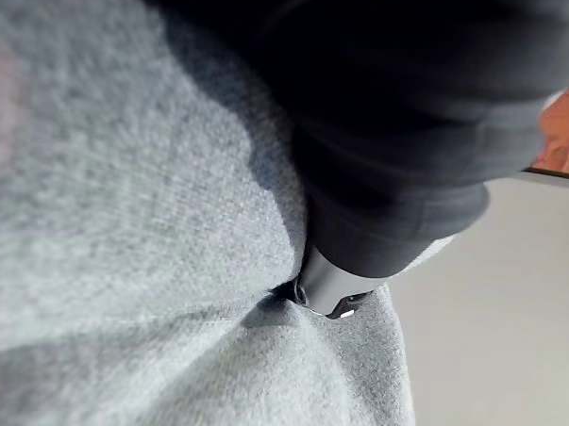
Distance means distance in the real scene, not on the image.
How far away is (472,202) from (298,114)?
4.3 cm

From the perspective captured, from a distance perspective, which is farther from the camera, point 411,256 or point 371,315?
point 371,315

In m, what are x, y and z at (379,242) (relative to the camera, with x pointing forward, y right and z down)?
(0.068, 0.023, 0.007)

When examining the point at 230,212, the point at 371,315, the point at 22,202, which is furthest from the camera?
the point at 371,315

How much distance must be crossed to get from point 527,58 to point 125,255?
75 mm

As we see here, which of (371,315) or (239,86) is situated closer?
(239,86)

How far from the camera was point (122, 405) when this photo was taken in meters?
0.05

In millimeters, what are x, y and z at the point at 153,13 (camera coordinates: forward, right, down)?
(46, -20, -31)

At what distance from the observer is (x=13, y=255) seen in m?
0.04

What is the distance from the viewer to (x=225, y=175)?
0.201 ft

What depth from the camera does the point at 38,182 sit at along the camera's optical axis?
4.5cm

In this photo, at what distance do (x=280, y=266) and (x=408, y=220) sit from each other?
33 mm

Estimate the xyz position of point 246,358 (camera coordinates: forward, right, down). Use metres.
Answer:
(0.076, -0.010, 0.039)

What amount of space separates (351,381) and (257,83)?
102 mm

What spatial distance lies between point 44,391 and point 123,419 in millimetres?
16

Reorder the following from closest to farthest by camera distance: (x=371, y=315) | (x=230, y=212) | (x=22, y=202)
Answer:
(x=22, y=202), (x=230, y=212), (x=371, y=315)

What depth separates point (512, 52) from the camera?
44mm

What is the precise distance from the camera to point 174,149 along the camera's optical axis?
56mm

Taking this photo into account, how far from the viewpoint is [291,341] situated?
0.290 ft

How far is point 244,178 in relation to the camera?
0.06 metres

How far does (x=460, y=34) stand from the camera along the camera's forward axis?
0.139 feet

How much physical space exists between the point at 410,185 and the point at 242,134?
0.04 metres
